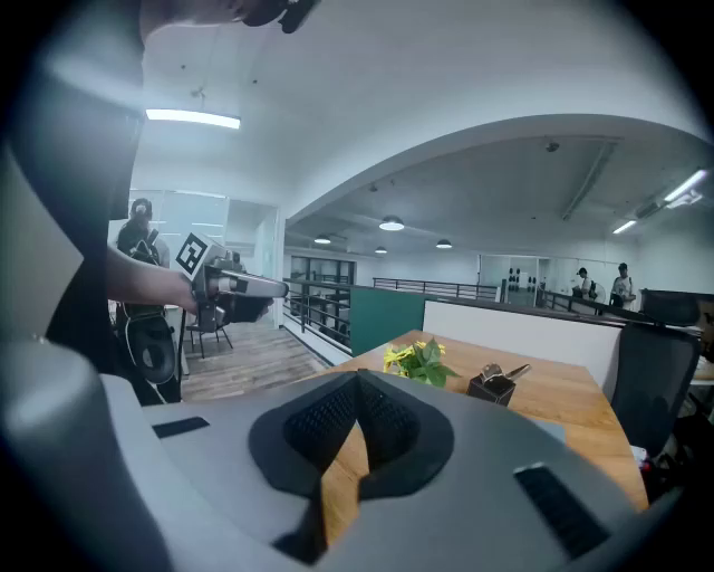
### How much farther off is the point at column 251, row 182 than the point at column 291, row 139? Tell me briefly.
by 0.49 meters

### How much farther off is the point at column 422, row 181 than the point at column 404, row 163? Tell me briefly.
by 1.63 meters

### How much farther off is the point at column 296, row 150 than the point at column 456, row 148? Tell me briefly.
by 1.12 meters

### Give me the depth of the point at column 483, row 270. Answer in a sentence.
It's roughly 4.78 meters from the lens.

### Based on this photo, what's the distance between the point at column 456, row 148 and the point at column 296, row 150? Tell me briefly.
Looks like 2.31 meters.

